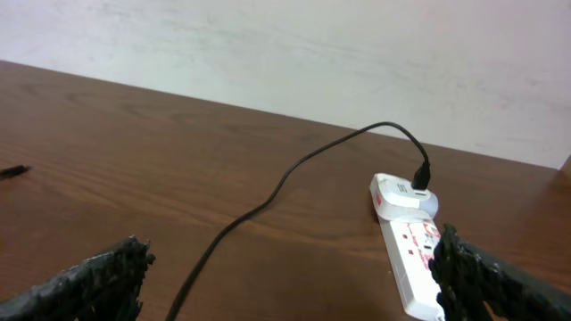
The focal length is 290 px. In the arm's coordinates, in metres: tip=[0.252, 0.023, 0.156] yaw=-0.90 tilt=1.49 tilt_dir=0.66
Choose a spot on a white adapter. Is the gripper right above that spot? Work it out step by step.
White adapter: at (405, 205)
Where the gripper would land: below the picture
Error right in the picture ≈ 0.154 m
Error up in the picture ≈ 0.197 m
Picture right, in the arm's axes = (cos(yaw), sin(yaw)) = (cos(-0.90), sin(-0.90)) = (0.622, -0.783)
Picture up, in the arm's axes = (-sin(yaw), cos(yaw)) = (0.783, 0.622)
Move = error right · picture right + error up · picture up = 0.154 · (0.622, -0.783) + 0.197 · (0.783, 0.622) = (0.250, 0.002) m
New position = tip + move = (0.252, 0.023) + (0.250, 0.002) = (0.502, 0.025) m
Distance to move = √(0.250² + 0.002²) = 0.250 m
Lined up (within 0.02 m)? 0.250 ≥ 0.02, so no
